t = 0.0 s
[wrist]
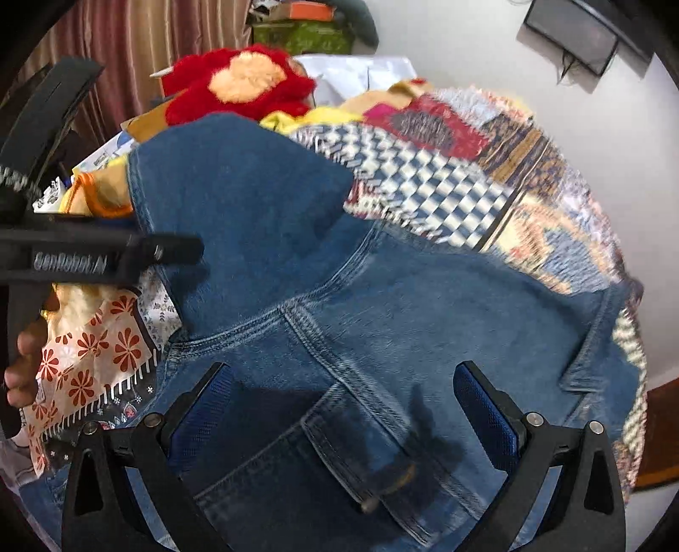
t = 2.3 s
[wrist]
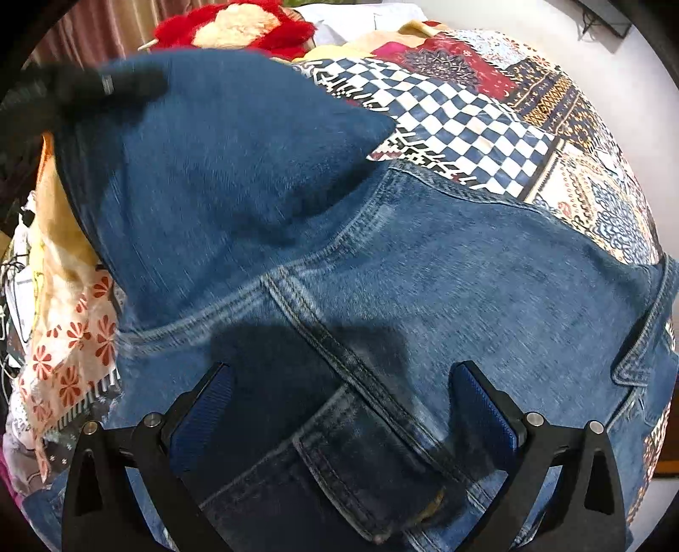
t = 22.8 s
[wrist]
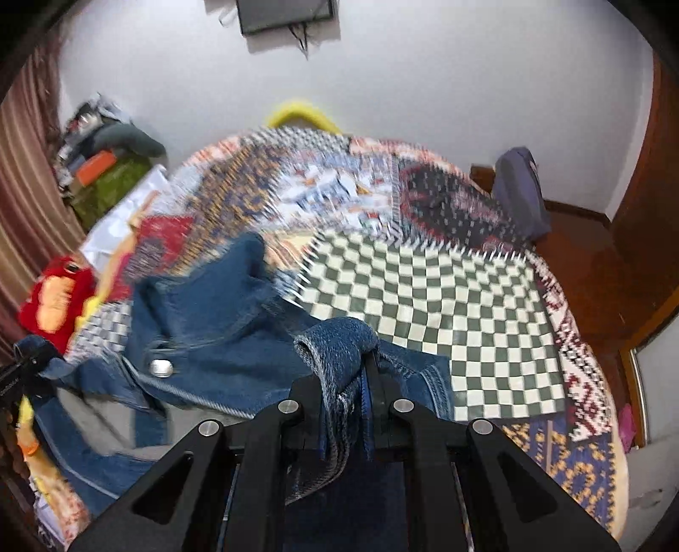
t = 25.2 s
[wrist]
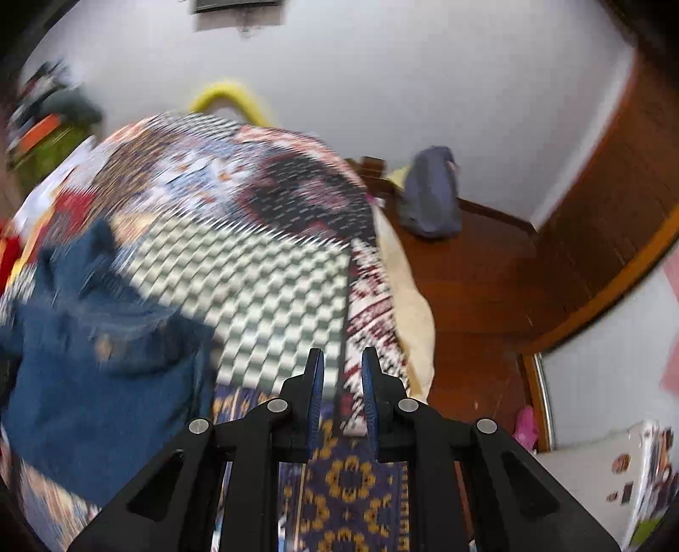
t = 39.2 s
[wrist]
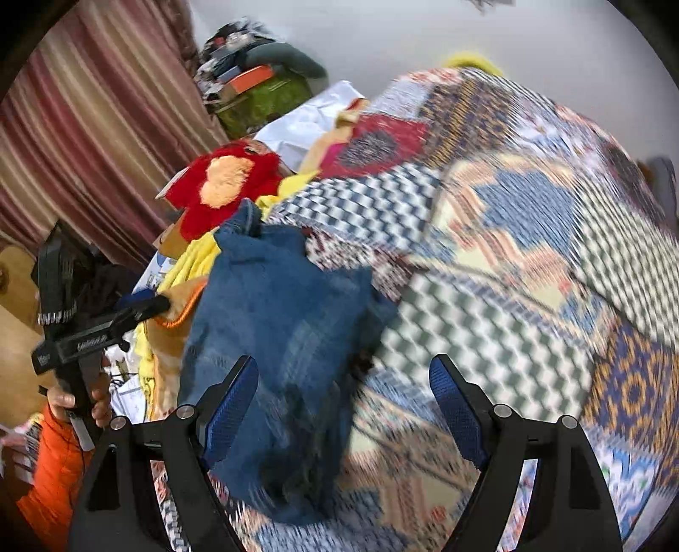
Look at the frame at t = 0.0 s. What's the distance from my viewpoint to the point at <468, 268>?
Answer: 18.7 centimetres.
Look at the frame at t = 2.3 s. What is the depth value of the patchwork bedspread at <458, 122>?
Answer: 17.5 centimetres.
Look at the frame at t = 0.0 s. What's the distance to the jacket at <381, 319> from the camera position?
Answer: 16.7 centimetres.
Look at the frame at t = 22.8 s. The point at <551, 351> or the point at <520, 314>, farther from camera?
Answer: The point at <520, 314>.
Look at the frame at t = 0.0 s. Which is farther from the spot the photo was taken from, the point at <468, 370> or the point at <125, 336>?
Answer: The point at <125, 336>.
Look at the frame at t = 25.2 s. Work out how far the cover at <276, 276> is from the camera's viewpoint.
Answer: 28.9 centimetres.
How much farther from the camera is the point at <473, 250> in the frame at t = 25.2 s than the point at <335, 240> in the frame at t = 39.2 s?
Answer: 96.5 centimetres.
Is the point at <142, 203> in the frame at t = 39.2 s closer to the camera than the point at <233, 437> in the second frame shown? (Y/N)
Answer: N.
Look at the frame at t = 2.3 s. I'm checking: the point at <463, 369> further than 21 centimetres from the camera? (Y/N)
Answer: N.
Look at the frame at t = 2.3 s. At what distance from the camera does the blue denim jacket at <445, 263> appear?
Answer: 12.3 centimetres.
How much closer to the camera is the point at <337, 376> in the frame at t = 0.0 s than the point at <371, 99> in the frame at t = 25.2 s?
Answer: 86.1 centimetres.
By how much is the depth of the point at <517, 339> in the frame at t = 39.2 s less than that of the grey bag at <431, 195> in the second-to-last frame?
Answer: 97.2 centimetres.
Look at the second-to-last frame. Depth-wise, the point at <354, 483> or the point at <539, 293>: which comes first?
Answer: The point at <354, 483>.
